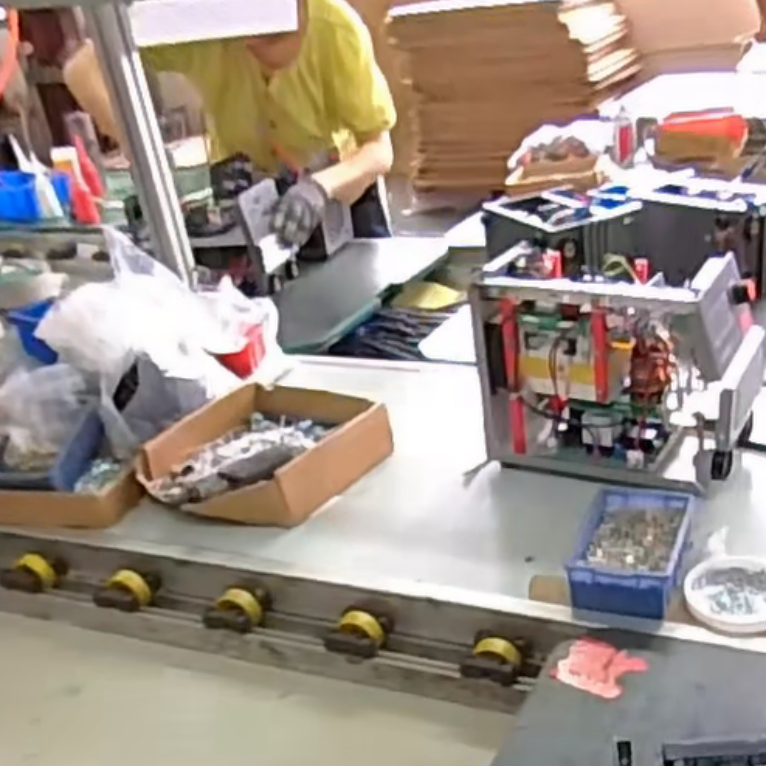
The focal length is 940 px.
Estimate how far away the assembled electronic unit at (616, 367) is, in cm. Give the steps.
Endpoints: (476, 367), (764, 367)
True size ≈ 32.3 cm
Size in the image = 764 − 476 = 288 px
Distance from the camera = focal length × true size / size in the image = 940 × 32.3 / 288 = 105.4 cm
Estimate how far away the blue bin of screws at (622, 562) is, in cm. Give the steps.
Endpoints: (629, 488), (629, 620)
True size ≈ 12.7 cm
Size in the image = 620 − 488 = 132 px
Distance from the camera = focal length × true size / size in the image = 940 × 12.7 / 132 = 90.4 cm
